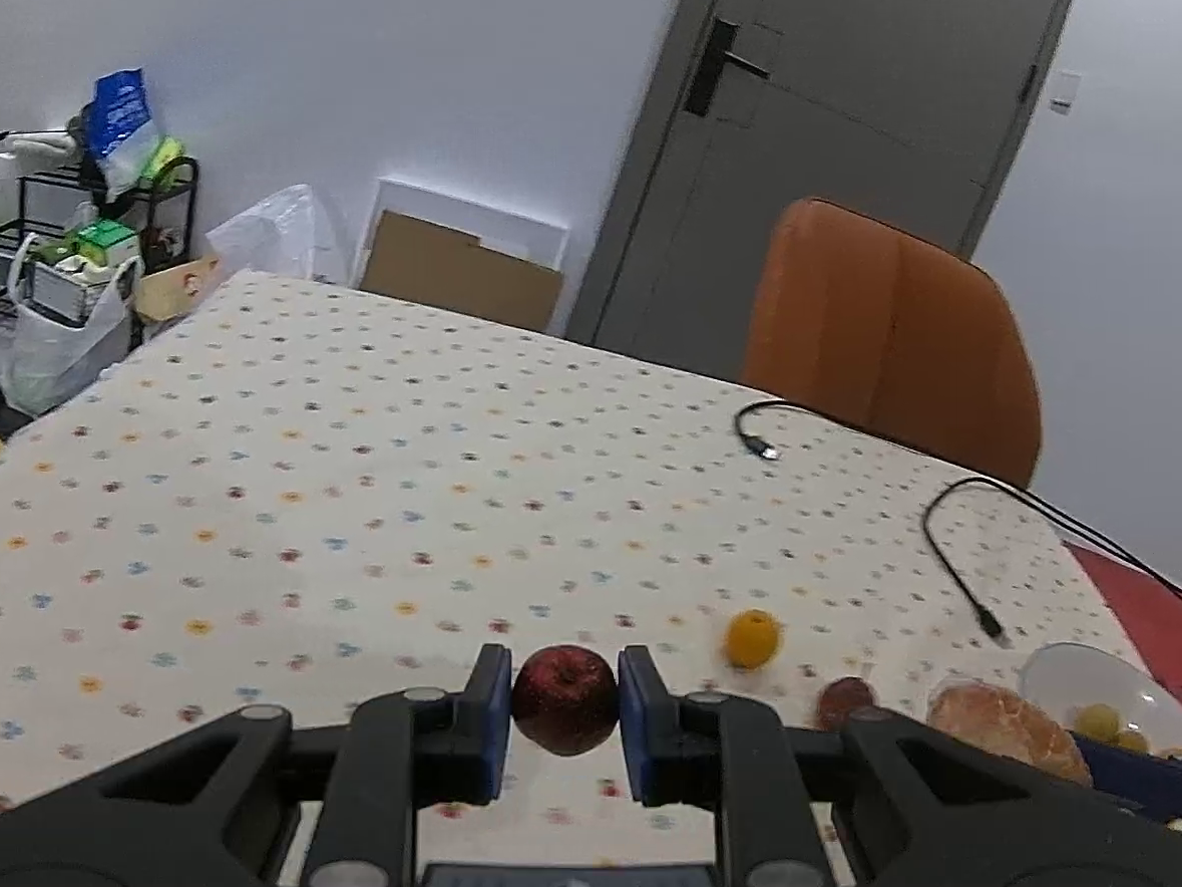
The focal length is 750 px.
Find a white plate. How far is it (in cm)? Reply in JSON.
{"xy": [1064, 678], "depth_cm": 32.8}
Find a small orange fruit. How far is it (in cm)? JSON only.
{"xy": [752, 642], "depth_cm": 30.8}
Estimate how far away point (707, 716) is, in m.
0.105
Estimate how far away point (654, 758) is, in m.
0.100
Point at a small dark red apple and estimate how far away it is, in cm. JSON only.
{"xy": [562, 701], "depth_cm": 13.5}
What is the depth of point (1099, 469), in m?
1.087
